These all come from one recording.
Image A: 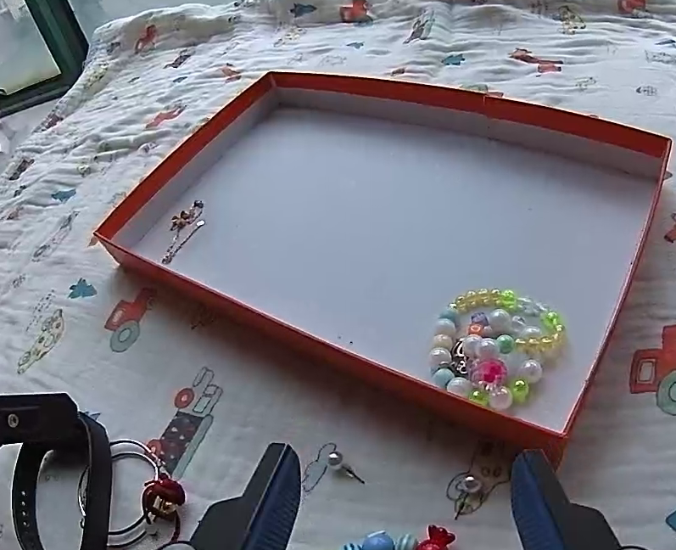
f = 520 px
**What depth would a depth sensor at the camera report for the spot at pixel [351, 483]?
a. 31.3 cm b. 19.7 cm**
b

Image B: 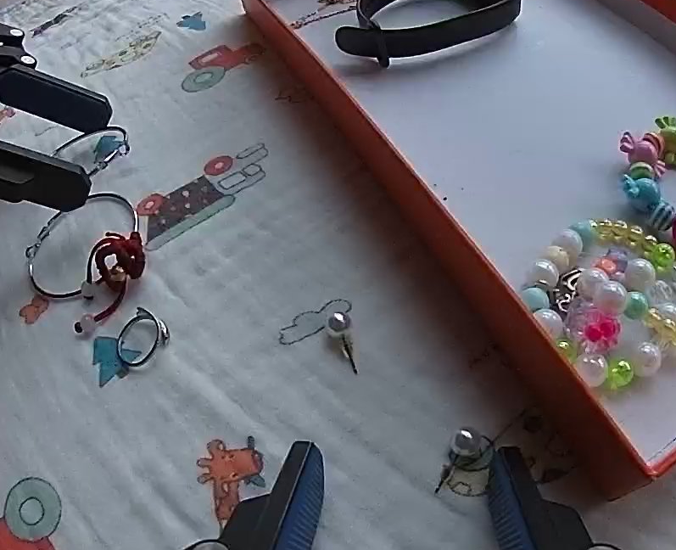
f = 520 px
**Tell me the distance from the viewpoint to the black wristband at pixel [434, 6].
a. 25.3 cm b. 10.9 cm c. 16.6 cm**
a

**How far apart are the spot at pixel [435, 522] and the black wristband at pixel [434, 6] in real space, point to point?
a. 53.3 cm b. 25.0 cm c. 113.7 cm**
b

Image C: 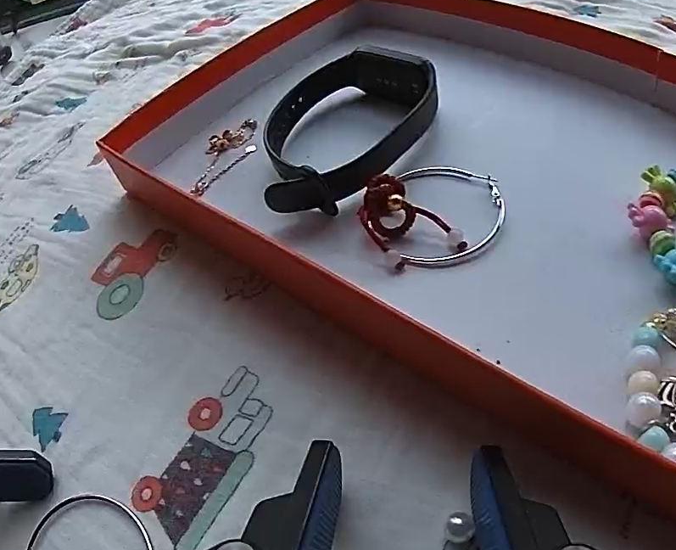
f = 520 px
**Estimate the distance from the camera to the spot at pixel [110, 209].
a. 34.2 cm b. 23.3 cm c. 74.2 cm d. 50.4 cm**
b

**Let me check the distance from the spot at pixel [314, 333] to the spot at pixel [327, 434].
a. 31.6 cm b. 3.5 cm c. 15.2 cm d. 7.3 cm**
b

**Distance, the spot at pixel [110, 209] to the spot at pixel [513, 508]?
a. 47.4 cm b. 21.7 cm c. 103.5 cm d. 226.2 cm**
b

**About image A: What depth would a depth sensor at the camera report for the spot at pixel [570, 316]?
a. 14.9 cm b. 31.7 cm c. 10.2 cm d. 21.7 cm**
d

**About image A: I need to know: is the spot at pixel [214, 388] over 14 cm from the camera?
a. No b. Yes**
b

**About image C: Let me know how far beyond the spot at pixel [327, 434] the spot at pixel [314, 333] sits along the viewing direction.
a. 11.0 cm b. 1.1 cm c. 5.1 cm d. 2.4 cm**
d

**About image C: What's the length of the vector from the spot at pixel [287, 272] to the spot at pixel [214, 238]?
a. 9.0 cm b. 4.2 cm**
b

